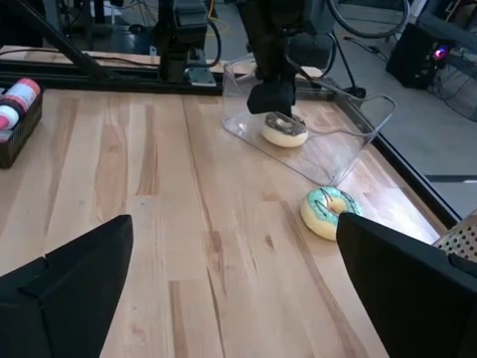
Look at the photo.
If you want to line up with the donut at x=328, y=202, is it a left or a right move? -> Right.
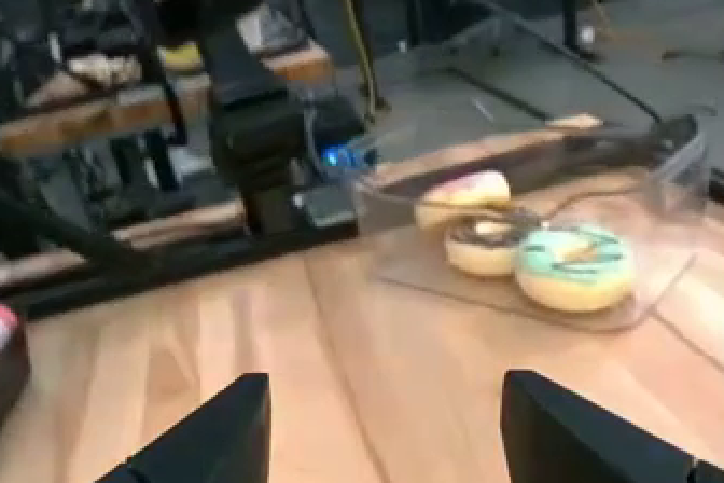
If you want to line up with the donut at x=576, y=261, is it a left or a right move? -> Right.
